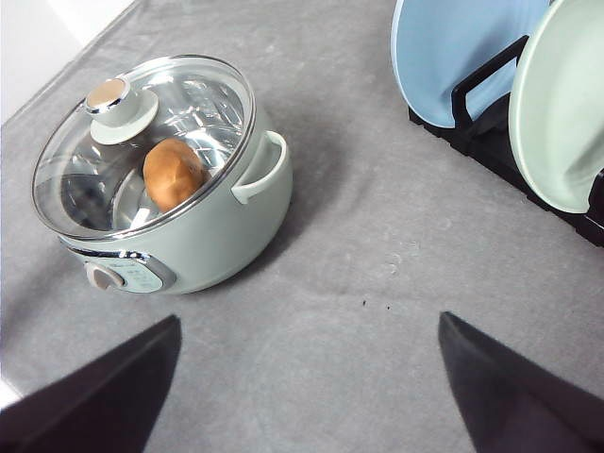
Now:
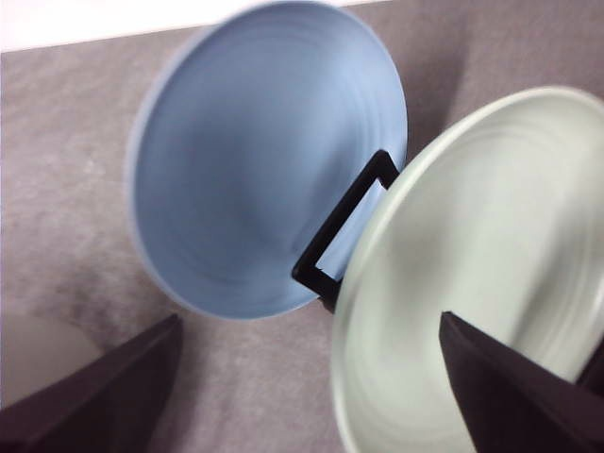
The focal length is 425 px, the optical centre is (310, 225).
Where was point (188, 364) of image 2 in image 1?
[335, 167]
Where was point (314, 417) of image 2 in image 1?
[429, 201]
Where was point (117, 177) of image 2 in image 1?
[292, 57]
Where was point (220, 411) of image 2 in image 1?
[357, 193]
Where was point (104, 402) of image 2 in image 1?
on the gripper
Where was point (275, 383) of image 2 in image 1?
[402, 182]
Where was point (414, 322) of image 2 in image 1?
[549, 90]
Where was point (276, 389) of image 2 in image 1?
[402, 185]
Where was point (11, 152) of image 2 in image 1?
[201, 32]
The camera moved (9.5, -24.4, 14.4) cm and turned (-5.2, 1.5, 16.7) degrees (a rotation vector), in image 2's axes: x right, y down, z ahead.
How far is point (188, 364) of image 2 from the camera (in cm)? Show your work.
Match in image 1: (335, 167)
Lens distortion: small
Corrected for the turn = (335, 167) rotated by (5.2, -1.5, -16.7) degrees = (301, 124)
Shift in y = 124 - 364 = -240 px
Pixels from centre = 124 - 225 = -101 px
Depth = (focal length * move down - pixels from centre * move ahead) / shift = (425 * (-24.4) - (-101) * 14.4) / (-240) = (-10370 - (-1454.4)) / (-240) = -8915.6 / (-240) = 37.1 cm
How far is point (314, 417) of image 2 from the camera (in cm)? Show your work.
Match in image 1: (429, 201)
Lens distortion: small
Corrected for the turn = (429, 201) rotated by (5.2, -1.5, -16.7) degrees = (401, 131)
Shift in y = 131 - 417 = -286 px
Pixels from centre = 131 - 225 = -94 px
Depth = (focal length * move down - pixels from centre * move ahead) / shift = (425 * (-24.4) - (-94) * 14.4) / (-286) = (-10370 - (-1353.6)) / (-286) = -9016.4 / (-286) = 31.5 cm
